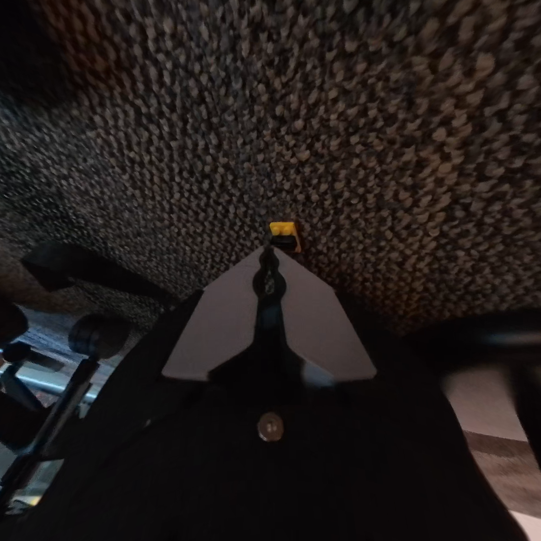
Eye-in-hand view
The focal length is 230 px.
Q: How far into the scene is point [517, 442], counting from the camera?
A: The estimated depth of point [517, 442] from the camera is 0.360 metres.
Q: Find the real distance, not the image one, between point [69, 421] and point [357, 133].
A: The vector from point [69, 421] to point [357, 133] has a length of 0.639 metres.
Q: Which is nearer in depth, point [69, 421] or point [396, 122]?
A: Between point [69, 421] and point [396, 122], the lens is nearest to point [396, 122].
